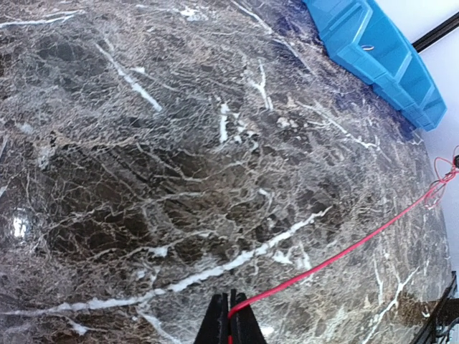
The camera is 15 cm above the table.
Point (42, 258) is 0 cm above the table.
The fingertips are 6 cm off the table.
